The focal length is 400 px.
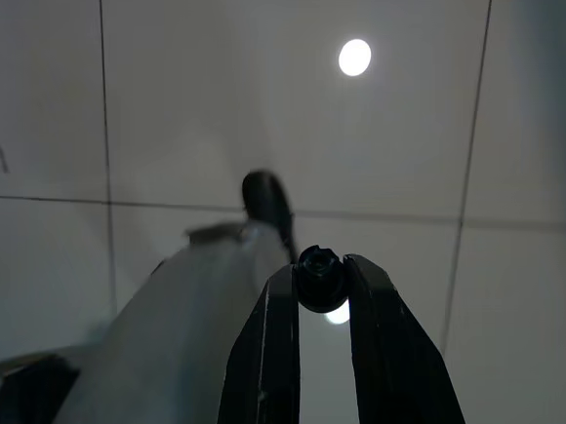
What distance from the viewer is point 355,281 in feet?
0.325

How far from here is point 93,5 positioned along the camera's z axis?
0.602 m

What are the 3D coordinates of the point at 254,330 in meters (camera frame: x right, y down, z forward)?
(-0.006, 0.024, 0.081)

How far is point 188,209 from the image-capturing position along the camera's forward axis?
2.024 ft

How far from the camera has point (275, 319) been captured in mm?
82

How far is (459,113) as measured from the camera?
58.7 cm

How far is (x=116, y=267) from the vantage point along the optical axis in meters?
0.637

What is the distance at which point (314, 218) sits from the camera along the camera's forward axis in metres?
0.606

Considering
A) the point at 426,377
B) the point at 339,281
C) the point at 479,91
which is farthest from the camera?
the point at 479,91

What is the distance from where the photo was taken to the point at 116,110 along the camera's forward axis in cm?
61.5

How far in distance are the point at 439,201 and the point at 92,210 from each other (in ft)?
1.785

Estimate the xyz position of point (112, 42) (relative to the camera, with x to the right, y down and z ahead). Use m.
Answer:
(-0.259, -0.258, 0.605)

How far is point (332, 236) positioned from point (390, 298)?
1.717ft

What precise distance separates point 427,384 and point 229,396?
35mm

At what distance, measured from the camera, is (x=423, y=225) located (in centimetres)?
59.9

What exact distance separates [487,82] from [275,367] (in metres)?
0.633

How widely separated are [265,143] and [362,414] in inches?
21.50

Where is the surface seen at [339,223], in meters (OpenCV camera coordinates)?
(0.086, 0.018, 0.604)

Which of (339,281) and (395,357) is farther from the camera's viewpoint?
(339,281)

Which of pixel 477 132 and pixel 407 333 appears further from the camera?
pixel 477 132

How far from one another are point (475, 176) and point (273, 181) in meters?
0.306

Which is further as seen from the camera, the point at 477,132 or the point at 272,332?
the point at 477,132

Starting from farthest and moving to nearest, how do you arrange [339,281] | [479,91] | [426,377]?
[479,91] > [339,281] > [426,377]
